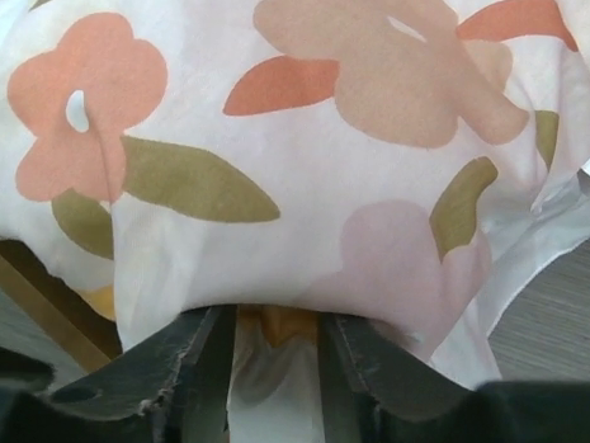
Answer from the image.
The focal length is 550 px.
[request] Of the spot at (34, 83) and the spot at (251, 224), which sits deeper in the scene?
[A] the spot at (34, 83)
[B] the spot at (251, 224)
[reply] A
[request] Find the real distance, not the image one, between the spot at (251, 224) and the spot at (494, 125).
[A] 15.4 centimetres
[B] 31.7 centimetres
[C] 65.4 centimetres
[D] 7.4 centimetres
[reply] D
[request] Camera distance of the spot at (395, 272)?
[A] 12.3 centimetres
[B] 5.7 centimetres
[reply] A
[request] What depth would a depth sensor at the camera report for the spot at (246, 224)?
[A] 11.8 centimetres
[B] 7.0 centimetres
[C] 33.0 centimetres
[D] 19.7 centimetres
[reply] A
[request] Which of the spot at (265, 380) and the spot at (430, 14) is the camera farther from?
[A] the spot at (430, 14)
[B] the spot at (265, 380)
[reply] A
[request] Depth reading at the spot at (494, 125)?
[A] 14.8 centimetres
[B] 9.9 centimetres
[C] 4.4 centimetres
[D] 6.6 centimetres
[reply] A
